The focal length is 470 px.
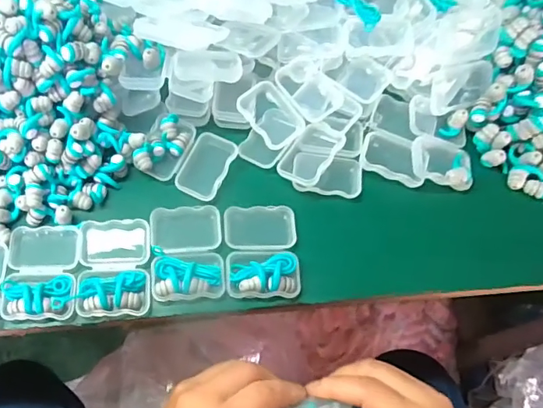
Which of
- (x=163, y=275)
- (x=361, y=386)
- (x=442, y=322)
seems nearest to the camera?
(x=361, y=386)

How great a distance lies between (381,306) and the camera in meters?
0.98

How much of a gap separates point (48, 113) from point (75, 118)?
0.068 ft

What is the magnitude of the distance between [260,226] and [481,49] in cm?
23.6

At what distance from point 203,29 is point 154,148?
4.19 inches

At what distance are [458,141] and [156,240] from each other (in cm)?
27.2

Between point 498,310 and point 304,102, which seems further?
point 498,310

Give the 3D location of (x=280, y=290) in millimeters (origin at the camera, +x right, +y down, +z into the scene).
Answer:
(4, 66, 356)

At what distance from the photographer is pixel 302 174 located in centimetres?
41.6

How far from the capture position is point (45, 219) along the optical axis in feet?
1.20

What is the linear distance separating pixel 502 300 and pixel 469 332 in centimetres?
12.4

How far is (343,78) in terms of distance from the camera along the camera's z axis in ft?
1.53

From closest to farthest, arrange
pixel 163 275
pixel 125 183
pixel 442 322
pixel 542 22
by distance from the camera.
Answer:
pixel 163 275 → pixel 125 183 → pixel 542 22 → pixel 442 322

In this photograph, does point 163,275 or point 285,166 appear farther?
point 285,166

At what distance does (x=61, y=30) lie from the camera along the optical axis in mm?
347

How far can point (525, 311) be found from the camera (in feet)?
3.73

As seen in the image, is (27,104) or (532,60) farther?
(532,60)

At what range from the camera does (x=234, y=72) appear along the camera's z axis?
0.40 m

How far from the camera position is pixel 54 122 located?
36.0cm

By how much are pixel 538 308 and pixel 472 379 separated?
23.7 centimetres

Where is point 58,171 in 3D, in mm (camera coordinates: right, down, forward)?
(-176, -27, 365)

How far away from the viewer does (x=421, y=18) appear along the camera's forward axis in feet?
1.46

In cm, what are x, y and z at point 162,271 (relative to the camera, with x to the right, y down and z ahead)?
(-8.5, 5.2, 34.8)
